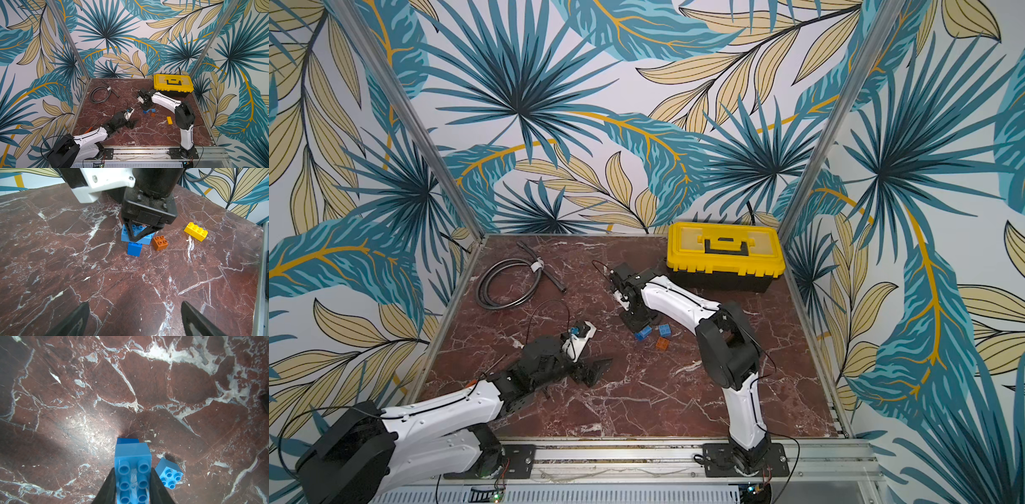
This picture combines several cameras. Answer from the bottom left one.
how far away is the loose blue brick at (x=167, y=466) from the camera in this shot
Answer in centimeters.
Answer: It's 14.0 centimeters away.
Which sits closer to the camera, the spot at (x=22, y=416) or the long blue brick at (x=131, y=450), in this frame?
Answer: The long blue brick at (x=131, y=450), it seems.
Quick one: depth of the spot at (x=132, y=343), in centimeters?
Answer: It's 10.8 centimeters away.
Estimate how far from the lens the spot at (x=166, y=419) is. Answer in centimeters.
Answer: Its depth is about 13.8 centimeters.
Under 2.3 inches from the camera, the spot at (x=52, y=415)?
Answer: no
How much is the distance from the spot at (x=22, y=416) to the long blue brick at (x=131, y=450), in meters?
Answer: About 0.150 meters apart.
